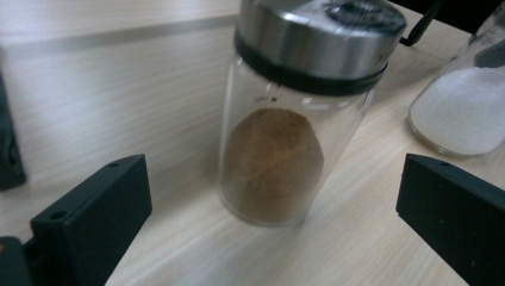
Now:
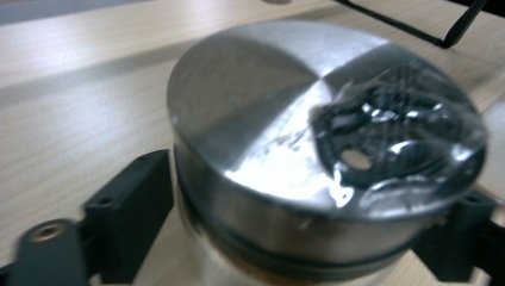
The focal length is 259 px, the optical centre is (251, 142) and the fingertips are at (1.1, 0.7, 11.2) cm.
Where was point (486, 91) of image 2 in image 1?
[434, 75]
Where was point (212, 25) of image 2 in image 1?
[194, 12]
